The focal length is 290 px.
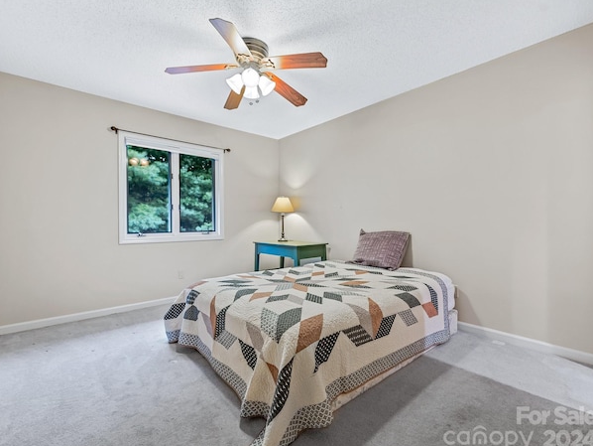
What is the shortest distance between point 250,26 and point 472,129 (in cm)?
206

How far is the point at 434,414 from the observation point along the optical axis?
1.47 m

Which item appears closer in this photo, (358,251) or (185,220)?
(358,251)

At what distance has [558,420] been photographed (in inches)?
55.5

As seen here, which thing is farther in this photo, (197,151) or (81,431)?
(197,151)

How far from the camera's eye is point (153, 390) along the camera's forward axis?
1733 mm

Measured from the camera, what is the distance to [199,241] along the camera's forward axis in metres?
3.94

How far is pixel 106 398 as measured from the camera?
1.66 m

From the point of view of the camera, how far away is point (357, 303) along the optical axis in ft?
5.71

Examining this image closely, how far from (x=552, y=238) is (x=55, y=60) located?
168 inches

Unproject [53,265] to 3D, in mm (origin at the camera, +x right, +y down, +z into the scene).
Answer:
(-2432, 427, 2911)

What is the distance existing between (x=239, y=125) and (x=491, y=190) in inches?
126

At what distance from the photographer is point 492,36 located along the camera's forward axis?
2135 mm

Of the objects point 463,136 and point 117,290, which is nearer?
point 463,136

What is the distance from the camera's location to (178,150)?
3.78m

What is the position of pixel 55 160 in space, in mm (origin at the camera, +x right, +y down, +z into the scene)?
(-2417, -624, 2930)

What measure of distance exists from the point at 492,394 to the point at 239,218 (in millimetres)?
3520

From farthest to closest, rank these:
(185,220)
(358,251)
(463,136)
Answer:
(185,220) > (358,251) > (463,136)

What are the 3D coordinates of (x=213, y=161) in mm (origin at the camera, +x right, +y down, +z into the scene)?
(-1184, -879, 4150)

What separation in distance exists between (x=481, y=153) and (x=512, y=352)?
1643 mm

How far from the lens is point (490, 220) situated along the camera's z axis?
246cm

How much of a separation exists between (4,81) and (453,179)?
13.9 ft

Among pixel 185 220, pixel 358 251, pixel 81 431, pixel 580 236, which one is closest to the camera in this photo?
pixel 81 431
